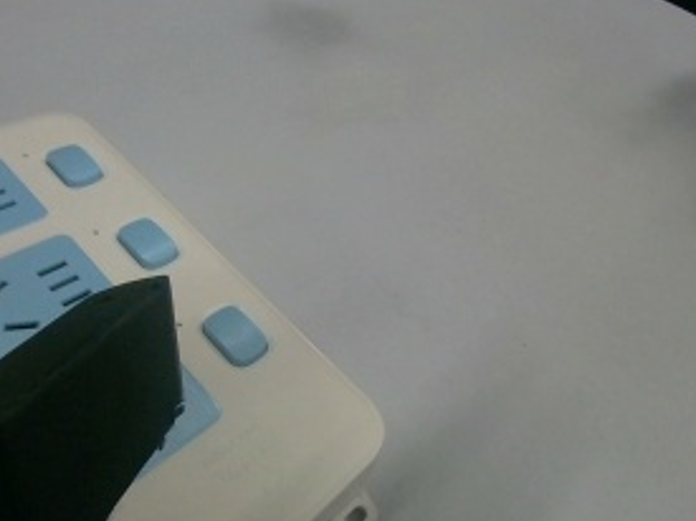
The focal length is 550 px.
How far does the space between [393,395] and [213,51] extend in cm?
21.5

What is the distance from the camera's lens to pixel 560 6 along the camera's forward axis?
43.8cm

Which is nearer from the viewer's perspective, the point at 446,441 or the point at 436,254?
the point at 446,441

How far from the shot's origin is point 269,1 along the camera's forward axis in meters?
0.352

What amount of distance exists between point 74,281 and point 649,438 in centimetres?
19.7

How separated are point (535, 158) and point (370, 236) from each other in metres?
0.119

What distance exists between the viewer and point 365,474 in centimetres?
14.4

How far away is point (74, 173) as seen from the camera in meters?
0.185

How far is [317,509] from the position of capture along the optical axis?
0.134 metres

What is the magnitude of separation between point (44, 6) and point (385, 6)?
20.5cm

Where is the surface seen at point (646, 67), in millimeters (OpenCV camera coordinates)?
(227, -147, 397)

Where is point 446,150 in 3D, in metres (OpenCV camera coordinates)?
(0.052, -0.057, 0.283)

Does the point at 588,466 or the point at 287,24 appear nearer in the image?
the point at 588,466

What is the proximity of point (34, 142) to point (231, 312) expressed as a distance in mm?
93

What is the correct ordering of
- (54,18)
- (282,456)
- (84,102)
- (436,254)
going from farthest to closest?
(54,18)
(84,102)
(436,254)
(282,456)

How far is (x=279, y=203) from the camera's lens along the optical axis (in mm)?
237

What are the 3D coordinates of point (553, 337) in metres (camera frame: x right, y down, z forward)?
(0.082, 0.031, 0.214)

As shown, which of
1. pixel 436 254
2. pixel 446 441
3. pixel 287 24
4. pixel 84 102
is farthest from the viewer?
pixel 287 24

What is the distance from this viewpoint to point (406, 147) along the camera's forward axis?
0.913 feet

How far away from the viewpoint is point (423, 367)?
0.197 metres

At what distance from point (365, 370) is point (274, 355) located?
4.4 centimetres

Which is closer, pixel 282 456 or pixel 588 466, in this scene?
pixel 282 456

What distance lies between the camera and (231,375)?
15.3 centimetres
